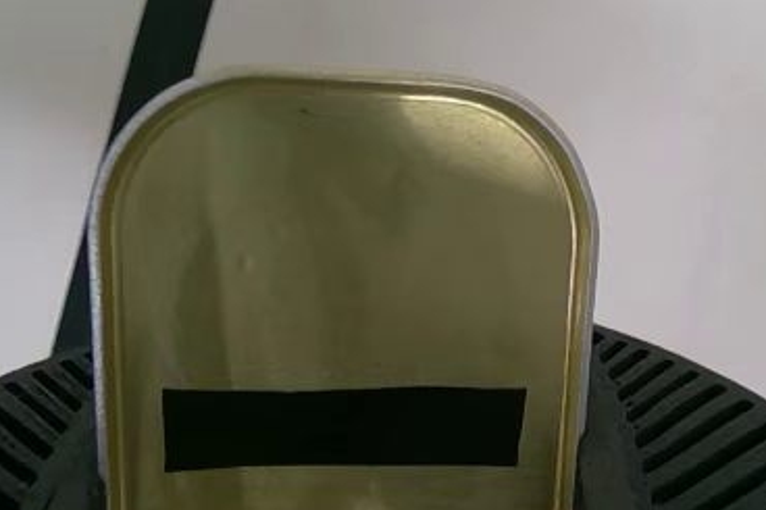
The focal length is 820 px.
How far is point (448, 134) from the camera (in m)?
0.092
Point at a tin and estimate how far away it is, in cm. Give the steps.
Pixel: (342, 275)
Endpoints: (98, 434), (581, 434)
Apparent span = 581 - 98 = 483 px
Actual span ≈ 5.5 cm
Depth = focal length · actual span / apparent span = 820 · 5.5 / 483 = 9.3 cm
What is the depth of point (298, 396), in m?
0.093
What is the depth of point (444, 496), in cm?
9.6
